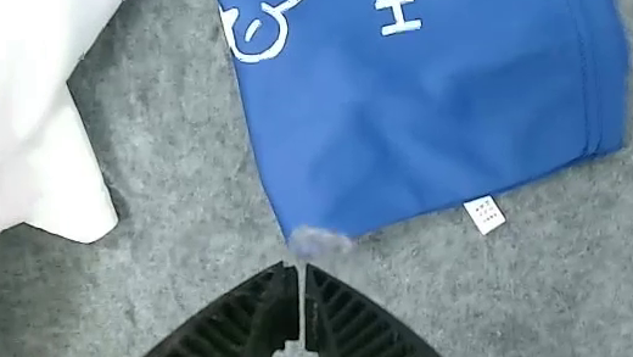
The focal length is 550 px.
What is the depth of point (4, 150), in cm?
26.9
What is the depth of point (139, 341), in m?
0.273
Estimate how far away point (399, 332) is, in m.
0.109
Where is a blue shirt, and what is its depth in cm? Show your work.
Pixel: (435, 83)
Edge pixels: (241, 98), (616, 6)
Apparent size = √((616 - 241)² + (98 - 6)²) = 386 px
True size ≈ 17.7 cm
Depth = focal length × true size / apparent size = 550 × 17.7 / 386 = 25.2 cm
